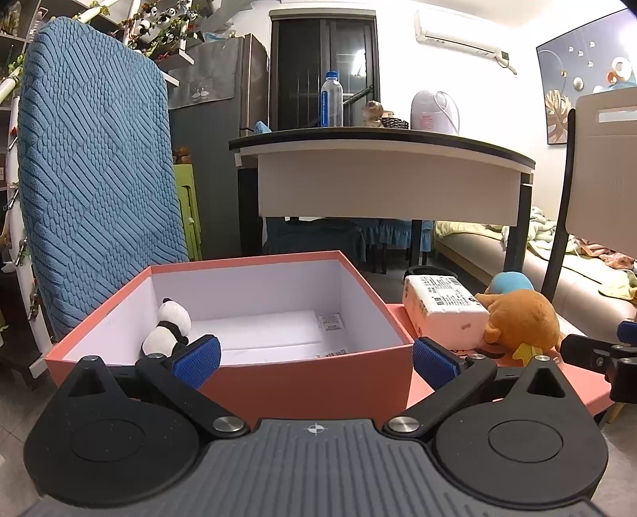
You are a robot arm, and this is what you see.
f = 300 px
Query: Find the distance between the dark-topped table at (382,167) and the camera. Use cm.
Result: Approx. 63.3 cm
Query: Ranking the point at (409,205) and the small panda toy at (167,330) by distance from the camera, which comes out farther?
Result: The point at (409,205)
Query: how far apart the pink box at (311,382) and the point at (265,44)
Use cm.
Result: Approx. 280.8 cm
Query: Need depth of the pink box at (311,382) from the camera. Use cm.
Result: Approx. 21.3 cm
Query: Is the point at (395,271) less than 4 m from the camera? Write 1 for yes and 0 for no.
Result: 1
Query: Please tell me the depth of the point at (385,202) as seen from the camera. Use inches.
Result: Approx. 26.2 in
